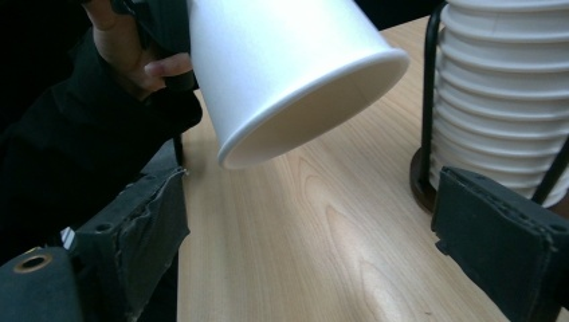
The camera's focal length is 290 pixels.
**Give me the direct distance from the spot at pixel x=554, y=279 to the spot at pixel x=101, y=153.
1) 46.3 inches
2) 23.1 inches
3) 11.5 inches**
3) 11.5 inches

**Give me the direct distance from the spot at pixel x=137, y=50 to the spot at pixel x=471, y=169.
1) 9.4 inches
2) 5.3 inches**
1) 9.4 inches

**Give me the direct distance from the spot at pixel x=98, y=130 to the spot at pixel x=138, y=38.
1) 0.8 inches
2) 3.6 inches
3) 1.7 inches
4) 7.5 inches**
2) 3.6 inches

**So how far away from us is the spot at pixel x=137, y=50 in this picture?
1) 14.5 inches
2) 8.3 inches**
2) 8.3 inches

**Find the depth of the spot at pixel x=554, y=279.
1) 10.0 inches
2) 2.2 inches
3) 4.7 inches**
2) 2.2 inches

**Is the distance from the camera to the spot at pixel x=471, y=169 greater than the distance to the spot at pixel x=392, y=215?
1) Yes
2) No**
2) No

